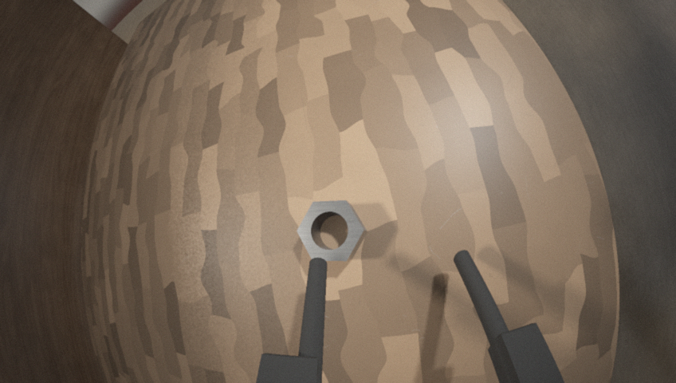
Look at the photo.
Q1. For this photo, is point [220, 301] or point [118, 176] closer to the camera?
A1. point [220, 301]

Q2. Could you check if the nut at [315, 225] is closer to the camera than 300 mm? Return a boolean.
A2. true

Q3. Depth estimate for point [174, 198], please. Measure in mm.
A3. ~184 mm

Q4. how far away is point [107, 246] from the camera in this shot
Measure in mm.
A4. ~205 mm

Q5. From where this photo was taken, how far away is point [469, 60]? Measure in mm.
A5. ~149 mm

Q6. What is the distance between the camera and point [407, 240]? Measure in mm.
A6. ~135 mm

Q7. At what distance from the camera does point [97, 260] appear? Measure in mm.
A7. ~208 mm

